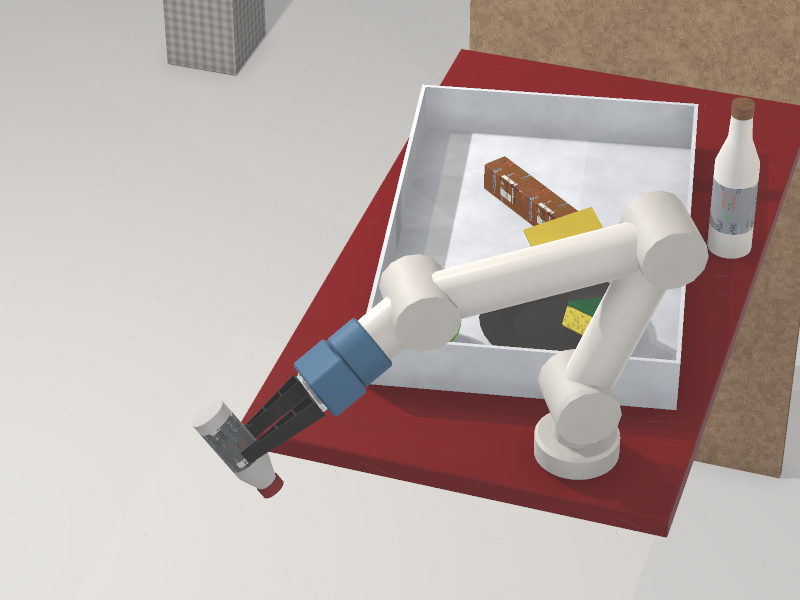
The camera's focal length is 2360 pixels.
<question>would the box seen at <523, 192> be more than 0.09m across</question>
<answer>no</answer>
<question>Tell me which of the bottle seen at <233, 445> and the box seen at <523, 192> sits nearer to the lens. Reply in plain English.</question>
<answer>The bottle.</answer>
